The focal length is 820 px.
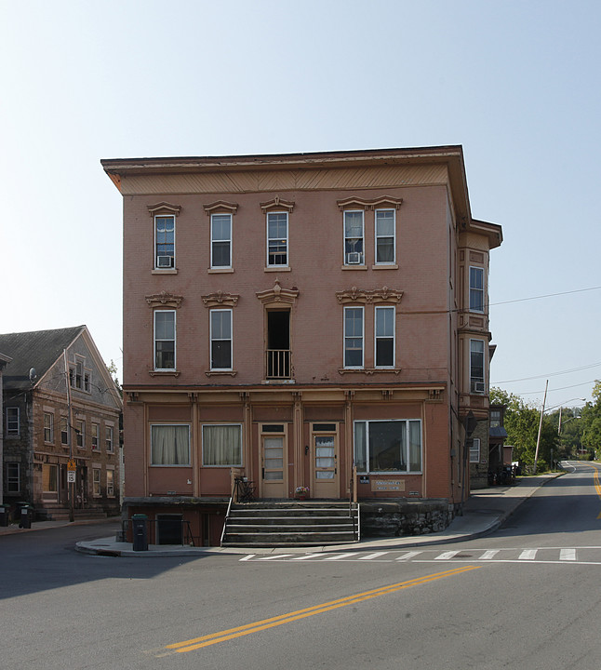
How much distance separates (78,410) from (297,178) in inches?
1137

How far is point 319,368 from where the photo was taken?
27156mm

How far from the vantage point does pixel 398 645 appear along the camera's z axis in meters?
9.14

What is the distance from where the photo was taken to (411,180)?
27.1 m

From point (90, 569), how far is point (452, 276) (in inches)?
673

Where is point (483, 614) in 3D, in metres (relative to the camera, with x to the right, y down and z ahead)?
(2.42, 3.70, 10.84)

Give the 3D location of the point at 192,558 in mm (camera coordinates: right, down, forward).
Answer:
(-2760, 5699, 20891)

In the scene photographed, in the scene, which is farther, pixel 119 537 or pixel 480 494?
pixel 480 494

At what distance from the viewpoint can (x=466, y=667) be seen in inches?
324

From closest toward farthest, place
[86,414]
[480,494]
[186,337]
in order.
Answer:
[186,337]
[480,494]
[86,414]

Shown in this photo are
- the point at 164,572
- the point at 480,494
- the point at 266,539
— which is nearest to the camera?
the point at 164,572

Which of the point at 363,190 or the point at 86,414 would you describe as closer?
the point at 363,190

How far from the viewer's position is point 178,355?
1096 inches

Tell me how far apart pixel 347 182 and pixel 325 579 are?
51.4ft

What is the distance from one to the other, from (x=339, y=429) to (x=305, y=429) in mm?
1109

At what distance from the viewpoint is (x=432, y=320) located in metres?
26.8

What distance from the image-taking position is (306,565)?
18281 millimetres

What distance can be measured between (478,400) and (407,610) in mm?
22202

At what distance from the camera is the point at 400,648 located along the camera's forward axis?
29.6ft

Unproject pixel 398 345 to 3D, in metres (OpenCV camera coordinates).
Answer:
(3.22, 0.35, 26.91)

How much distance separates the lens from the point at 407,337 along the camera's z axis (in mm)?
26938

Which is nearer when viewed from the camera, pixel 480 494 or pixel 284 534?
pixel 284 534

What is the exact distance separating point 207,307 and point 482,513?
12.9m
